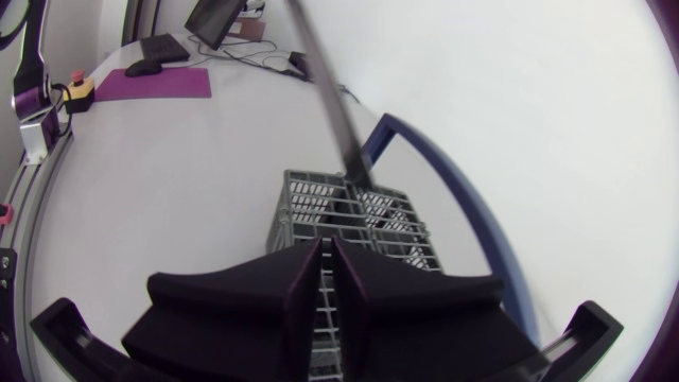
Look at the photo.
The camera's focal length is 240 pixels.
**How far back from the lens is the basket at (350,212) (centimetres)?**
22.2

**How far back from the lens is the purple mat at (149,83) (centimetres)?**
48.4

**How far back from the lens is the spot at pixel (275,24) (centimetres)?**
163.7

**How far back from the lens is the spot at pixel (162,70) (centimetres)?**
56.7

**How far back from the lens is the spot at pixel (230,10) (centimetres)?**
64.7

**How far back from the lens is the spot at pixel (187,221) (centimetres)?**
27.2

